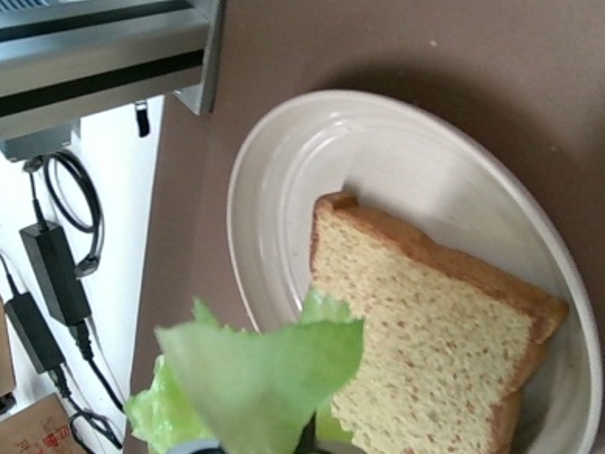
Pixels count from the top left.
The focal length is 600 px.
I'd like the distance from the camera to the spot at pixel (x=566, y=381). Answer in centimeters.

About 22.4 cm

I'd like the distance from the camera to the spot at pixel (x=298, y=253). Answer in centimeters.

About 30.9 cm

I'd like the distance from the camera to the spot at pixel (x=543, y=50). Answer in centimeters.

About 19.2 cm

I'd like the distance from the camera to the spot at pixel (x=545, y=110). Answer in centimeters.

About 19.9 cm

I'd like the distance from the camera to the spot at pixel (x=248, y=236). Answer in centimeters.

About 31.6 cm

